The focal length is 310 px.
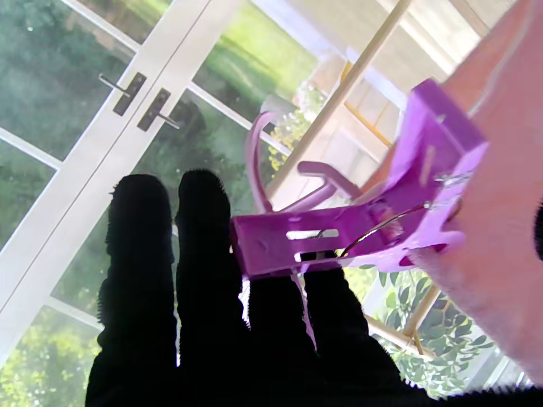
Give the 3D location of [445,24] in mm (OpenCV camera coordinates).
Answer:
(202, -208, 345)

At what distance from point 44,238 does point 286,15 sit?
1.759ft

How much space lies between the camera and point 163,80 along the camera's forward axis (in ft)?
1.66

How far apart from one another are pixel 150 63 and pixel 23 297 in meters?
0.41

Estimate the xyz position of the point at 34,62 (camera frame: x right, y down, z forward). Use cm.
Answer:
(-33.6, -20.1, 46.3)

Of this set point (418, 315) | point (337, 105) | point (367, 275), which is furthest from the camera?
point (367, 275)

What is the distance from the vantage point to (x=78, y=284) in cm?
50.9

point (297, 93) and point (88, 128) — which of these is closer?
point (88, 128)

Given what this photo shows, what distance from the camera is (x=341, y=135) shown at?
23.47 inches

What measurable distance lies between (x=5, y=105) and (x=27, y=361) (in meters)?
0.38

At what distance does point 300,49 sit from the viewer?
22.07 inches

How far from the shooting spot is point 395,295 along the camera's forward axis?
684 mm

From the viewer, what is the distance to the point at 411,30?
0.39 metres

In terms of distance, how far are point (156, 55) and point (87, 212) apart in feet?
0.88

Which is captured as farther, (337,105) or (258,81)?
(258,81)

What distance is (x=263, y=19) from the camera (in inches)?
21.20

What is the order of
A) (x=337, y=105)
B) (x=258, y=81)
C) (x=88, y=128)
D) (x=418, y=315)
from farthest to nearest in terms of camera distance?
(x=258, y=81), (x=88, y=128), (x=418, y=315), (x=337, y=105)

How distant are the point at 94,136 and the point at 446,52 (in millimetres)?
512

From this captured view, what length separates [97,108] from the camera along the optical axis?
488mm

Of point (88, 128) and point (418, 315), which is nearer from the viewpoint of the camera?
point (418, 315)

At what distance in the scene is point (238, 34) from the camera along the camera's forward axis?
53.0 centimetres

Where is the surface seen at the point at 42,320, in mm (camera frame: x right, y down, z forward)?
(-351, 181, 500)

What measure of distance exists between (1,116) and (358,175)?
0.58 m
